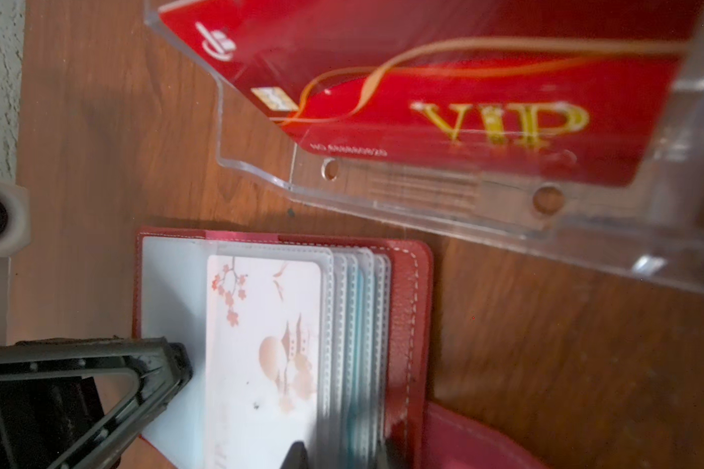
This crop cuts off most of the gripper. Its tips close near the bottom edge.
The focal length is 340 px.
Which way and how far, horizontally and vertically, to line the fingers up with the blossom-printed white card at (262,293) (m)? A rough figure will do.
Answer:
Adjust 0.02 m left and 0.03 m up.
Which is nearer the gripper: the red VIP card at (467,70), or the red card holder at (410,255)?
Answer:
Closest is the red card holder.
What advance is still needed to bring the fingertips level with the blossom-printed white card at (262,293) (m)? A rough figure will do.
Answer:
0.03 m along the approach axis.
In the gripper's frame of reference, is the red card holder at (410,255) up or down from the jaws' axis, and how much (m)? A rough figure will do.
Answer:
The gripper should go 0.05 m up.
